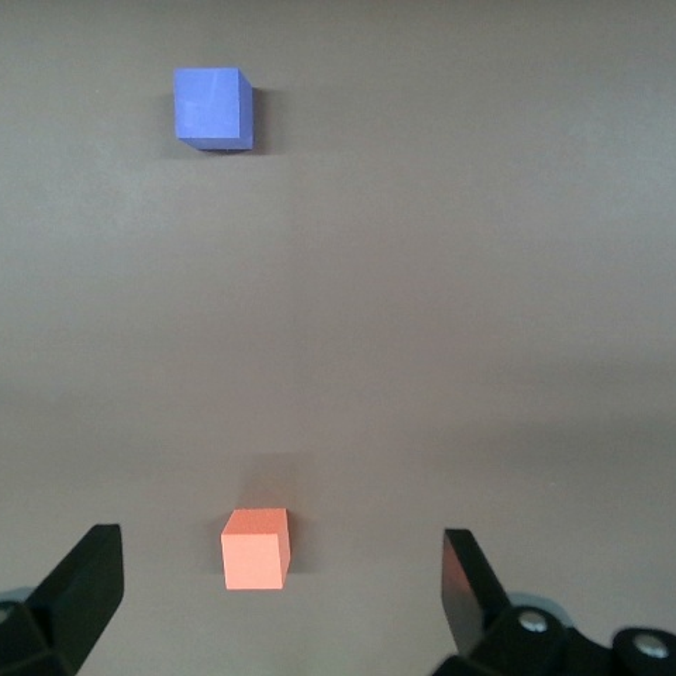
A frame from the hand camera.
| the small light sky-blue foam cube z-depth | 48.7 cm |
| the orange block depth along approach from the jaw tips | 38.1 cm |
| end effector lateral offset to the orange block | left: 5.6 cm |
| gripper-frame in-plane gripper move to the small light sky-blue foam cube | left: 8.3 cm, up: 23.8 cm |
